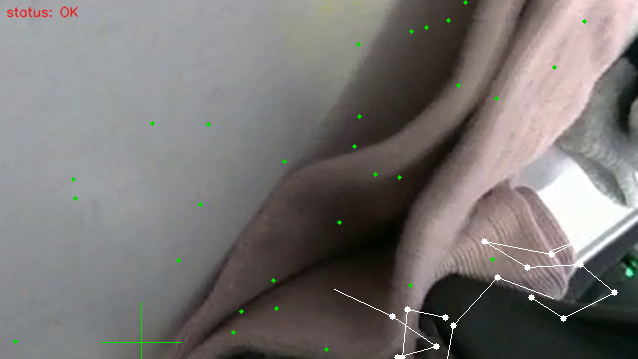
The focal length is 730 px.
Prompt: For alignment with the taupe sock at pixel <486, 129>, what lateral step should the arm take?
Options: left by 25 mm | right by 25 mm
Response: right by 25 mm

